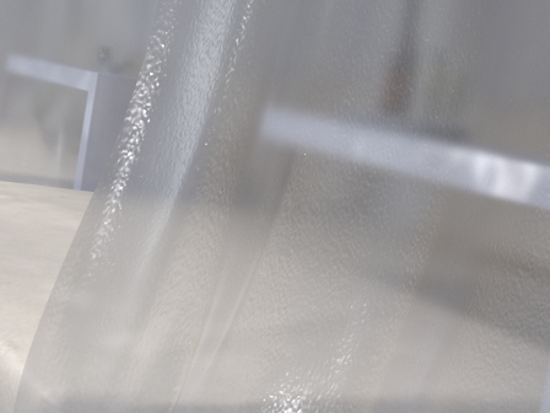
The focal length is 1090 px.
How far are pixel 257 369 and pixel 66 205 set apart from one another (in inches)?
65.8

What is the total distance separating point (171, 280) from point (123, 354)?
0.31 feet

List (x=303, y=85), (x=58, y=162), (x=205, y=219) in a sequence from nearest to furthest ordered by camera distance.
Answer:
1. (x=205, y=219)
2. (x=303, y=85)
3. (x=58, y=162)

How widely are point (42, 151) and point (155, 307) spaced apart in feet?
7.50

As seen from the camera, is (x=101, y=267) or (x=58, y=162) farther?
(x=58, y=162)

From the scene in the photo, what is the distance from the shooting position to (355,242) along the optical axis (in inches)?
49.8

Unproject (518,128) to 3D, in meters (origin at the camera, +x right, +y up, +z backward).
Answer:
(0.31, 0.10, -1.37)

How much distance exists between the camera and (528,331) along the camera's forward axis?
1.43m

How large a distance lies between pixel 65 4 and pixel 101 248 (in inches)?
90.2

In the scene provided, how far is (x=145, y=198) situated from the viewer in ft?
3.80

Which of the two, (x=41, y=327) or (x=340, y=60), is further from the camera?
(x=340, y=60)

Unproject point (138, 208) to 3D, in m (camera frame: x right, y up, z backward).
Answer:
(-0.15, 0.00, -1.16)

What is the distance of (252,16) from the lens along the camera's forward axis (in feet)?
3.64

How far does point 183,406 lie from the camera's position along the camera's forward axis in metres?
1.20

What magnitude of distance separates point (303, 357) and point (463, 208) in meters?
0.27

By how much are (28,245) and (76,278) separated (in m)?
1.07

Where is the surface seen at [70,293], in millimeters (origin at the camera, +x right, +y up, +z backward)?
(-218, -92, -1159)

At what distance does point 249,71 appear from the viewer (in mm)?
1119

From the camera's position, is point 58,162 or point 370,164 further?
point 58,162

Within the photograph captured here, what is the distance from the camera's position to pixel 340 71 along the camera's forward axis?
1.23 meters

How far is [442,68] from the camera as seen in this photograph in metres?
1.26

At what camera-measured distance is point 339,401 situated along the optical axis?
1.25 meters

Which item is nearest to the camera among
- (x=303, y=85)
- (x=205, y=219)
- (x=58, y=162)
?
(x=205, y=219)
